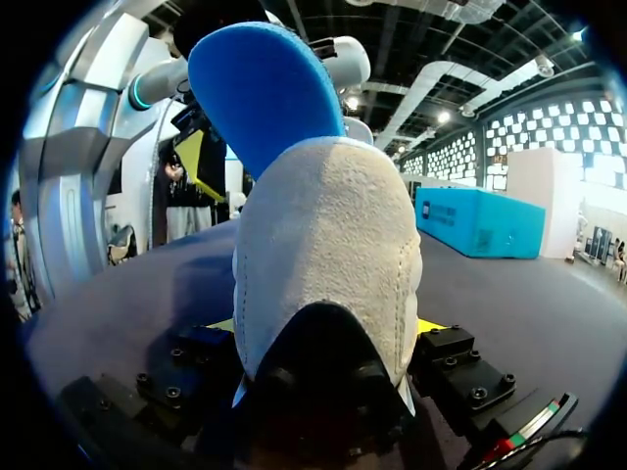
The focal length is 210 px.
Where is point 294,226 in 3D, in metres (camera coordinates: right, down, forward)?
(-0.010, -0.004, 0.061)

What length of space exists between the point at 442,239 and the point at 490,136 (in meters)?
6.747

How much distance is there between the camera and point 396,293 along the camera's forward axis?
2.43 inches

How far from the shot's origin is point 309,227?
6.0cm

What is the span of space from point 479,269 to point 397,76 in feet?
19.260

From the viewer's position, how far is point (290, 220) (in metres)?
0.062

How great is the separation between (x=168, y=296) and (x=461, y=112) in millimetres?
6961

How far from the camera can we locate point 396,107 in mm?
5093

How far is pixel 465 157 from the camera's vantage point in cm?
517.7

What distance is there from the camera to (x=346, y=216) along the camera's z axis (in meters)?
0.060

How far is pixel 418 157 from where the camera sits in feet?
21.061

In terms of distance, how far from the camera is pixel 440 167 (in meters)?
6.068

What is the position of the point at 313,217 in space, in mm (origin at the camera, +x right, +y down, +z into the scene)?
(-4, -7, 60)

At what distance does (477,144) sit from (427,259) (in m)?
6.999

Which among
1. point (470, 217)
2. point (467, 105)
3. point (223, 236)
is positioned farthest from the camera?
point (467, 105)

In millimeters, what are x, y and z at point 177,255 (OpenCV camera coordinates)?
(-259, 25, 289)

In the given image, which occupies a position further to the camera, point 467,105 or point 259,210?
point 467,105

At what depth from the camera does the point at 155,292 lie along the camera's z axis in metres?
0.169

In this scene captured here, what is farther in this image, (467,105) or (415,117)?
(415,117)

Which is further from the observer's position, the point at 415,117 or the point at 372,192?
the point at 415,117

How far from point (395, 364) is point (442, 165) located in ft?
24.898

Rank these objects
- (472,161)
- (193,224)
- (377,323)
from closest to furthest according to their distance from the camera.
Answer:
(377,323), (193,224), (472,161)
